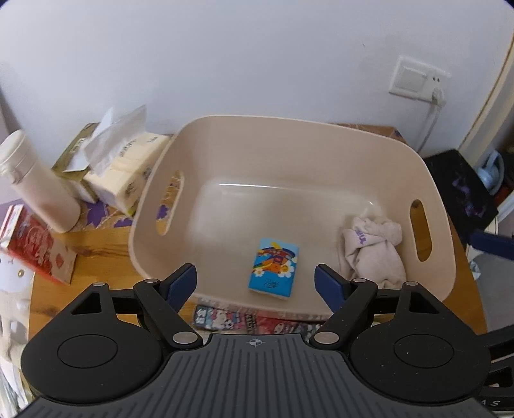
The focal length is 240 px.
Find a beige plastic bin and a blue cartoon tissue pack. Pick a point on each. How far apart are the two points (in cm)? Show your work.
Beige plastic bin: pixel (321, 132), depth ≈ 27.1 cm
Blue cartoon tissue pack: pixel (274, 267), depth ≈ 26.8 cm
Gap in the image plane ≈ 17.0 cm
Depth gap = 27.1 − 26.8 = 0.3 cm
Distance = √(gap in the image plane² + depth gap²) = √(17.0² + 0.3²) = 17.0 cm
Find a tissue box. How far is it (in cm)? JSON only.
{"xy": [125, 174], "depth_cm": 27.8}
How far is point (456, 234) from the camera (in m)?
0.32
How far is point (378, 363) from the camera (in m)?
0.05
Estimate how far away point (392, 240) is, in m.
0.26
